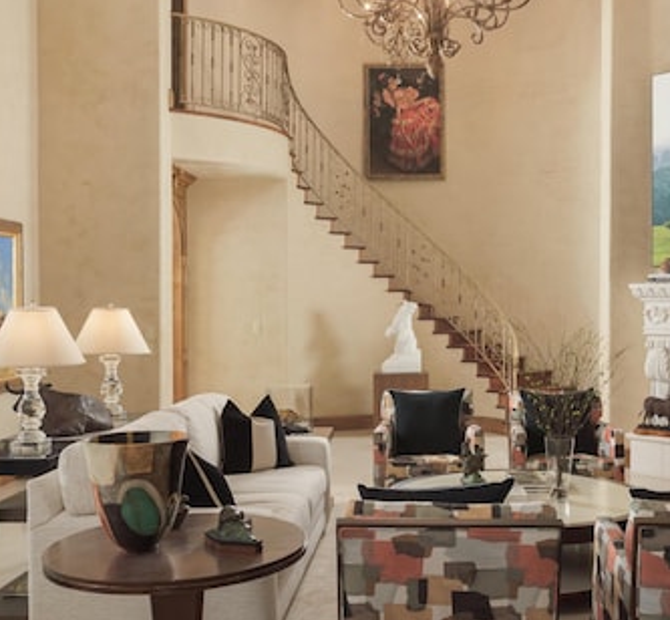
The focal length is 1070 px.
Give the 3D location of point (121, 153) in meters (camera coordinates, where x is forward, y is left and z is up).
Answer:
(9.68, 1.91, 1.41)

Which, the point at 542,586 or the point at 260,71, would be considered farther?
the point at 260,71

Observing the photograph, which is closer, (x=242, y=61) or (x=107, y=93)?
(x=107, y=93)

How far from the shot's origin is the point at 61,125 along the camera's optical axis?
31.8 feet

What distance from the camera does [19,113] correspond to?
9.32 metres

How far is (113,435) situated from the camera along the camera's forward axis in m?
4.05

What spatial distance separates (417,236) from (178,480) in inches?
390

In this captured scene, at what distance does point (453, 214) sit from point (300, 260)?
234 cm

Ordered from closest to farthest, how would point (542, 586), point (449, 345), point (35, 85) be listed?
point (542, 586) < point (35, 85) < point (449, 345)

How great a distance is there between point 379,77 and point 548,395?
320 inches

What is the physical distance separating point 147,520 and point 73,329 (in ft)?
20.6

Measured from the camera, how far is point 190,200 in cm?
1266

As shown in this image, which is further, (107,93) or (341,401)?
(341,401)

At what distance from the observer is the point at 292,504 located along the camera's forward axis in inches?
227

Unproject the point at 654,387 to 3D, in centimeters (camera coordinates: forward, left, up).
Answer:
(917, -276, -67)

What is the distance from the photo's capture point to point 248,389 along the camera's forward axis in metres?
12.5

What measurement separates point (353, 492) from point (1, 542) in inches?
103

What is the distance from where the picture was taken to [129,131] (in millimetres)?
9664

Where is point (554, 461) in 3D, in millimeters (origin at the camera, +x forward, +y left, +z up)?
(5759, -1175, -808)

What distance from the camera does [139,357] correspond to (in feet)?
31.9

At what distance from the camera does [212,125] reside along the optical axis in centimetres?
1094

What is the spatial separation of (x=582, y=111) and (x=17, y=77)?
6.43 m

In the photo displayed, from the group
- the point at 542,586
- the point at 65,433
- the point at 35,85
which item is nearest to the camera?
the point at 542,586
